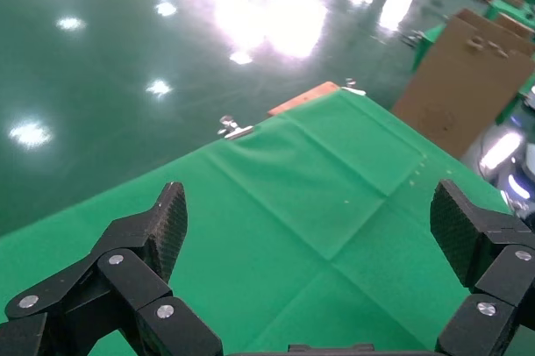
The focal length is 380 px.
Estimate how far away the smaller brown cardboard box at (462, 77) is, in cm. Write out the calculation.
True size ≈ 45.6 cm
Edge pixels: (428, 53), (504, 107)
Apparent size = sqrt((504 - 428)^2 + (107 - 53)^2) = 93 px
Depth = focal length * true size / apparent size = 380 * 45.6 / 93 = 186.3 cm
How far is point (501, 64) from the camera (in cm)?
179.4
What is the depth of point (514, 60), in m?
1.76
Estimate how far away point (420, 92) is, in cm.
202.3
